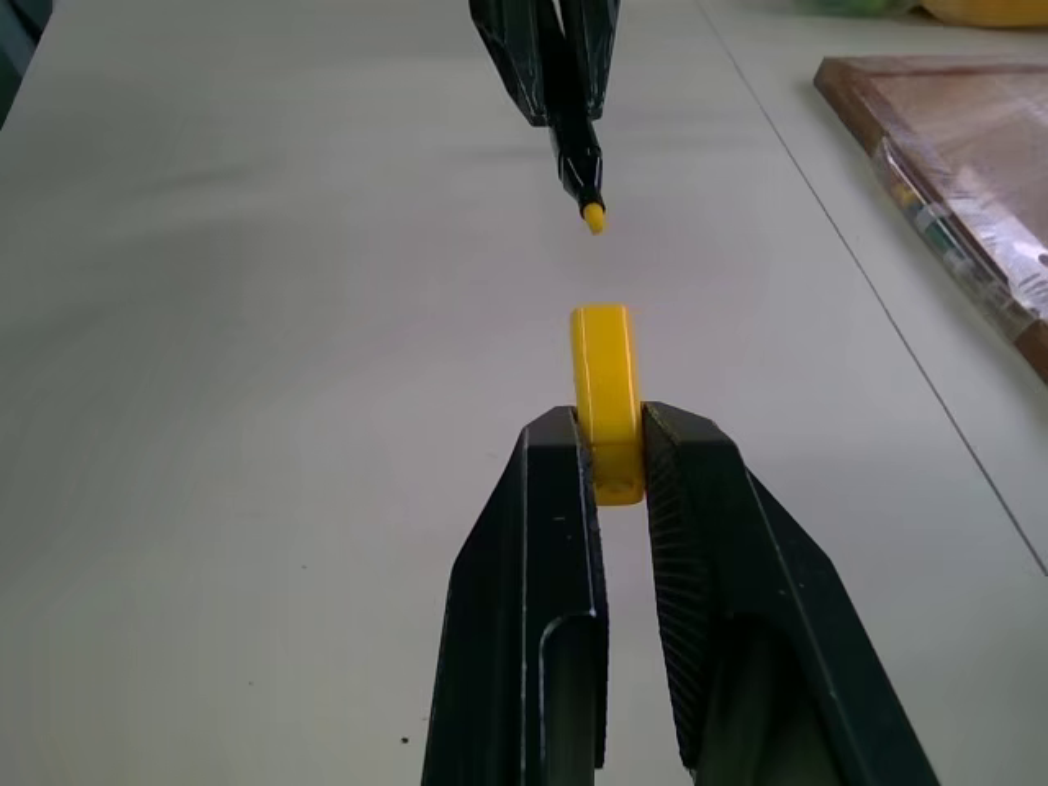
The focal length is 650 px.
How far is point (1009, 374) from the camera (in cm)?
29.5
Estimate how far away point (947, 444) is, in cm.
27.4
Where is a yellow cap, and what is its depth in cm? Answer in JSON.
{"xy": [605, 385], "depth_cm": 9.8}
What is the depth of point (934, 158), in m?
0.37
